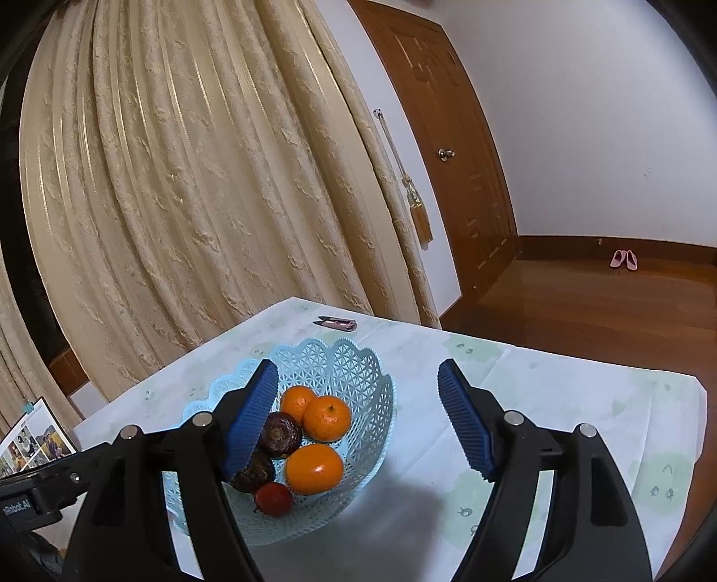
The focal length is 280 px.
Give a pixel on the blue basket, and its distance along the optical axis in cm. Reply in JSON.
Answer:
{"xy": [363, 367], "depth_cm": 22.6}

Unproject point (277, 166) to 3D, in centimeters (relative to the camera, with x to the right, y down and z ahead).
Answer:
(-24.0, -38.8, 75.7)

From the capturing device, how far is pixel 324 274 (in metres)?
0.897

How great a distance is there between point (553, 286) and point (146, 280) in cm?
211.1

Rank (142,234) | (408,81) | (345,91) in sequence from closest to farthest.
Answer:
1. (142,234)
2. (345,91)
3. (408,81)

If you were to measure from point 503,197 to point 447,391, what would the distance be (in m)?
2.222

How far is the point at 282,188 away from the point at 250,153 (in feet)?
0.485

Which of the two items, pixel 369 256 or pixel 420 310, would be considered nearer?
pixel 369 256

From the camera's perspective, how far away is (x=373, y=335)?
13.85 inches

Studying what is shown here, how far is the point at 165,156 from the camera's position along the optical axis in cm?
53.8

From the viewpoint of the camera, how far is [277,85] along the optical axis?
0.678m

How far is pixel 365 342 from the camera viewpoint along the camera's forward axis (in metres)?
0.340

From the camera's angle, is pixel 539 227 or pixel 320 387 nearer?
pixel 320 387

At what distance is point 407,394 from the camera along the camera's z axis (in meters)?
0.233

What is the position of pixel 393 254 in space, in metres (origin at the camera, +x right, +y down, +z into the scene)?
(0.132, -0.140, 0.964)

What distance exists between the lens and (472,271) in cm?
159.8

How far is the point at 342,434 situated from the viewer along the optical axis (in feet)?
0.647

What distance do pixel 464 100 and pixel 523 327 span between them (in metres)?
1.611

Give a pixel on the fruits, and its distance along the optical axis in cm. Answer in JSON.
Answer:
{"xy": [314, 468], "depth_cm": 15.4}
